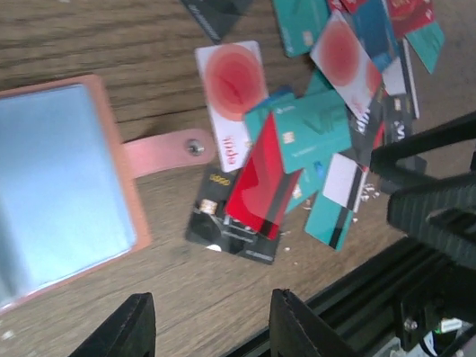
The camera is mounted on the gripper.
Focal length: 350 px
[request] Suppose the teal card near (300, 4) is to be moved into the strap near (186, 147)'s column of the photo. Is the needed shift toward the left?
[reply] yes
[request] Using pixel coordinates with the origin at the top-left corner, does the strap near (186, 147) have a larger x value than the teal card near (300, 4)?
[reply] no
